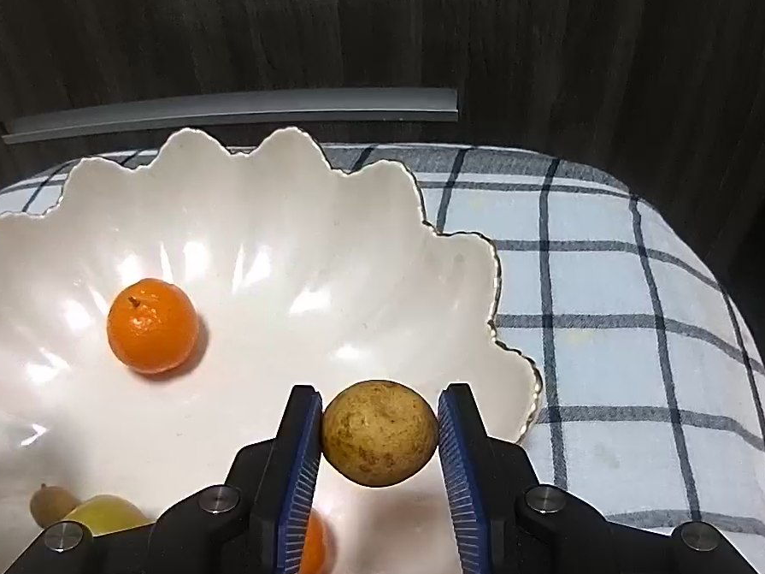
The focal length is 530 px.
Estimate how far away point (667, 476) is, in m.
0.197
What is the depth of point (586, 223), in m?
0.307
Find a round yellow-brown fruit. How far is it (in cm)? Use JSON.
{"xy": [379, 432], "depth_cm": 10.6}
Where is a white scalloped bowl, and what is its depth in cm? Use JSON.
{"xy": [318, 274], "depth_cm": 26.9}
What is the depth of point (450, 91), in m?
0.525
